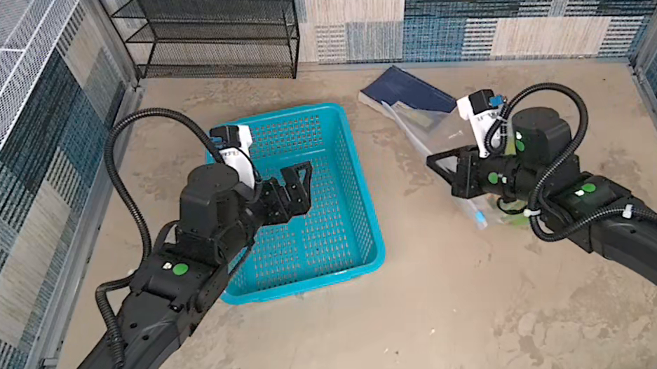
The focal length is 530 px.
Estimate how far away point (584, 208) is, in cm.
59.5
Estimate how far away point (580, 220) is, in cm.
60.0
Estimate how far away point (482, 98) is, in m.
0.732
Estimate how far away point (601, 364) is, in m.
0.826
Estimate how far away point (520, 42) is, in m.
1.234
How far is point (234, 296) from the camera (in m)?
0.785
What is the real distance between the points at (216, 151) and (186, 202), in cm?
10.8
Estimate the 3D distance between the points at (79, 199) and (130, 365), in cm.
67.2
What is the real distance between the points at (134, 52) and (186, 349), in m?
0.689
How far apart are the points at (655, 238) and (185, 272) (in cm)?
48.8
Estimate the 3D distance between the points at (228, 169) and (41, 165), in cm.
50.8
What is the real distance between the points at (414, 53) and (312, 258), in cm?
54.5
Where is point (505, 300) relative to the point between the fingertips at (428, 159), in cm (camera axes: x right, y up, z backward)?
13.7, -24.2, -7.7
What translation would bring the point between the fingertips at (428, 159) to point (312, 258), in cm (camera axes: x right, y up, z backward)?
-19.1, -18.4, -12.9
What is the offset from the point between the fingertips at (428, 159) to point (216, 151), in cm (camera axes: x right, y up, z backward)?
-28.4, 2.2, 14.3
